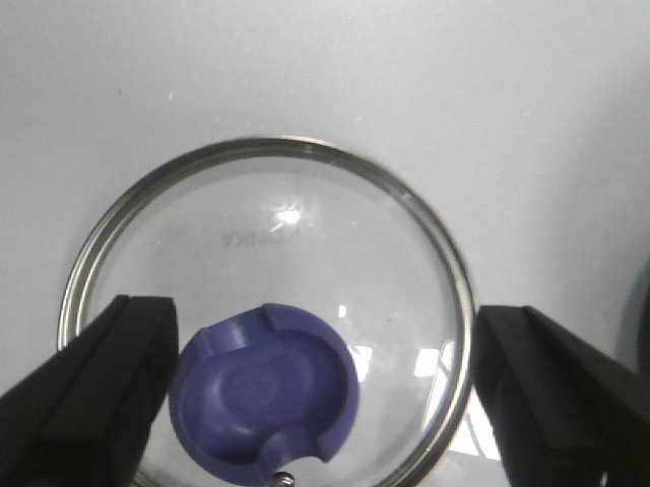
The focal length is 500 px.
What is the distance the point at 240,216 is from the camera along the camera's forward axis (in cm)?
21.2

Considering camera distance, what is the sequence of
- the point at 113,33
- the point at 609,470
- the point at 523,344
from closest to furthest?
the point at 609,470 → the point at 523,344 → the point at 113,33

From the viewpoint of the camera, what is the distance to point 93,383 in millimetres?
78

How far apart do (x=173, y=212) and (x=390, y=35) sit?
117 mm

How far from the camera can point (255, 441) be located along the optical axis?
0.548 ft

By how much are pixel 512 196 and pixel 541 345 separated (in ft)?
0.44

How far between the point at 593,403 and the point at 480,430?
16.4 centimetres

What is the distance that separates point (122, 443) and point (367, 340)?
152 millimetres

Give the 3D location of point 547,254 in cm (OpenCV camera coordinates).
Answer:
(9.7, 1.4, 21.8)

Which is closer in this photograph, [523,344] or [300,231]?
[523,344]

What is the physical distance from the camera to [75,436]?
2.68 inches

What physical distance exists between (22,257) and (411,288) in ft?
0.54

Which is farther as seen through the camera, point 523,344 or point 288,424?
point 288,424

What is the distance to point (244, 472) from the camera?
161 millimetres

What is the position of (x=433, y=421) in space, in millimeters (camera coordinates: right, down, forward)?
(47, 88, 221)

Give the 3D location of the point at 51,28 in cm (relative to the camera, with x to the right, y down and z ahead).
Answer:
(-11.0, -7.7, 20.1)

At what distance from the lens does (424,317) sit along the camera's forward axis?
218 mm

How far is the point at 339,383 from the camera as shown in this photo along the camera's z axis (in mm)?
165

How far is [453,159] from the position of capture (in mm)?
213

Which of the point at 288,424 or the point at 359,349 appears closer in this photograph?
the point at 288,424

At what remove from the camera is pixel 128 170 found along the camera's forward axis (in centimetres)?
20.8

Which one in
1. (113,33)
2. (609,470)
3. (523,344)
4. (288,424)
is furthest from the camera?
(113,33)

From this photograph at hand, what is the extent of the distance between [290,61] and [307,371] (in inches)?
4.85
